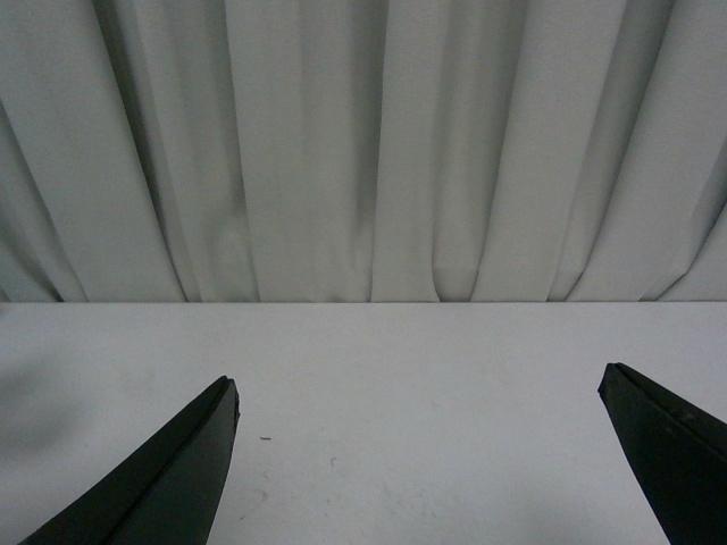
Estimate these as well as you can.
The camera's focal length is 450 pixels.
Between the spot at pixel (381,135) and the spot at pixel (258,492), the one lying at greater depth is the spot at pixel (381,135).
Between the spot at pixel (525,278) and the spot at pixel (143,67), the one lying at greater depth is the spot at pixel (525,278).
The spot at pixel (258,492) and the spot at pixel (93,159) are 0.37 meters apart.
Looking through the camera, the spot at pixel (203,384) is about 0.47 meters away.
